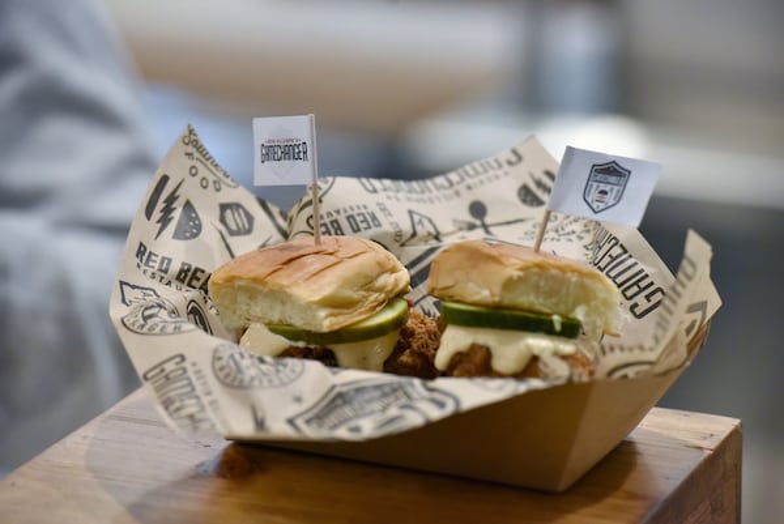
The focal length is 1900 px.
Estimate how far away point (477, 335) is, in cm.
65.3
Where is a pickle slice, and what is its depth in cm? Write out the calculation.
Position in the image: (352, 331)
Edges: (267, 328), (407, 316)
Apparent span = √((407 − 267)² + (328 − 316)²) = 141 px
Physical span ≈ 5.0 cm
Distance from the camera = focal length × physical span ÷ apparent span = 1900 × 5.0 ÷ 141 = 67.4 cm
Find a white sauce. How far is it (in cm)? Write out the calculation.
Position in the image: (341, 352)
Edges: (239, 340), (390, 353)
Apparent span = √((390 − 239)² + (353 − 340)²) = 152 px
Physical span ≈ 5.4 cm
Distance from the camera = focal length × physical span ÷ apparent span = 1900 × 5.4 ÷ 152 = 67.5 cm
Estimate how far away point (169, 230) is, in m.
0.733
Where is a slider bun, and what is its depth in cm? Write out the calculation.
Position in the image: (307, 284)
Edges: (211, 294), (407, 273)
Apparent span = √((407 − 211)² + (294 − 273)²) = 197 px
Physical span ≈ 7.0 cm
Distance from the camera = focal length × physical span ÷ apparent span = 1900 × 7.0 ÷ 197 = 67.5 cm
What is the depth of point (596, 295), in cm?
66.7
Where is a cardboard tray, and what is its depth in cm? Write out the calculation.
Position in the image: (522, 434)
Edges: (263, 442), (702, 344)
Apparent span = √((702 − 263)² + (442 − 344)²) = 450 px
Physical span ≈ 14.9 cm
Distance from the camera = focal length × physical span ÷ apparent span = 1900 × 14.9 ÷ 450 = 62.9 cm
